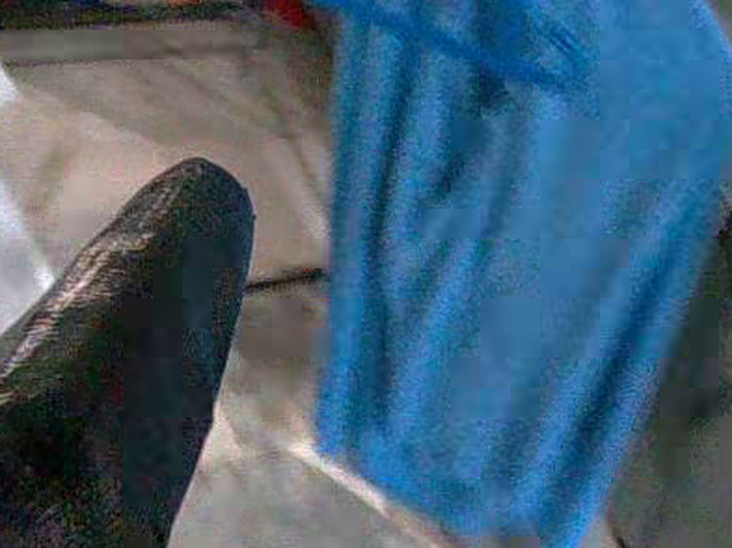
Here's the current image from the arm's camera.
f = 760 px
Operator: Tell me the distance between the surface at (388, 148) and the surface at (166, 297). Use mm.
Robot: 454
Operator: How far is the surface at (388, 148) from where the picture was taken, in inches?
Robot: 20.5
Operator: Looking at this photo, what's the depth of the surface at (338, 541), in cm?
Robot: 88.4
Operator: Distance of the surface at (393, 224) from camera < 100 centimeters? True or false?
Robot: true
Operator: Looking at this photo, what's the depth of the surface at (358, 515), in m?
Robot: 0.910
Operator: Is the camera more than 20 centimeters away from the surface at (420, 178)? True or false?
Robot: true
